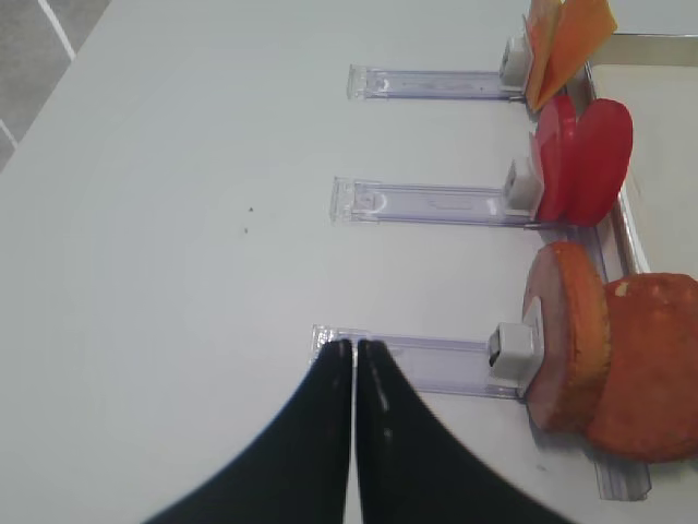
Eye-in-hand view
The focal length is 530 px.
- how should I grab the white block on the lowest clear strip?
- Pinch its sides gently
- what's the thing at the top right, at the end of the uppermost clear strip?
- It's a pair of flat orange pieces standing upright next to a small white block.
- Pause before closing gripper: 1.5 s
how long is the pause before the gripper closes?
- The pause is 1.5 s.
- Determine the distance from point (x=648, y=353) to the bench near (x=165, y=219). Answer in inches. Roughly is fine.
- 13 in
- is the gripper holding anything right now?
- No, nothing held
